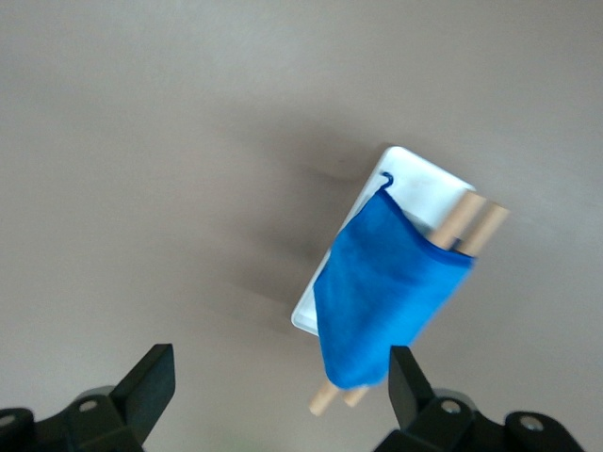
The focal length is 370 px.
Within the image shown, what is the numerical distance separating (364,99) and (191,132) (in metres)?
0.18

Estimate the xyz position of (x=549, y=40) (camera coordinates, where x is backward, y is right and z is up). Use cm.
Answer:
(-35.1, 23.8, 18.3)

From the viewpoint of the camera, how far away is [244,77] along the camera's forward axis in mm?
358

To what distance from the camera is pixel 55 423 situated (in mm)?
104

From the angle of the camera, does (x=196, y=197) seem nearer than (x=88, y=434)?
No

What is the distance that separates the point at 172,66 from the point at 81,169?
0.484 feet

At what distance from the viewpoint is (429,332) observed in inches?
18.24

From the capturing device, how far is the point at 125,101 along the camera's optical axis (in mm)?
363

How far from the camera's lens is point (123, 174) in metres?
0.39

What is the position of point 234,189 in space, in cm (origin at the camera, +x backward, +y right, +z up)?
(-39.6, -7.6, 4.4)

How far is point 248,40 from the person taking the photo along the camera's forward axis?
347mm

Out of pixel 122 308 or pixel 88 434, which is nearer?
pixel 88 434

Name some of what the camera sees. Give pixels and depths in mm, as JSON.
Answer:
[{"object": "towel", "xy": [385, 283], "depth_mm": 296}]

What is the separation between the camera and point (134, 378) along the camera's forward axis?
0.12 meters

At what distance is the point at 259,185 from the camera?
395mm

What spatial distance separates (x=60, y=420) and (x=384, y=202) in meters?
0.28

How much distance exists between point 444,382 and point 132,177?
1.536 feet

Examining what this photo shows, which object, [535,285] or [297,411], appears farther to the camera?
[297,411]
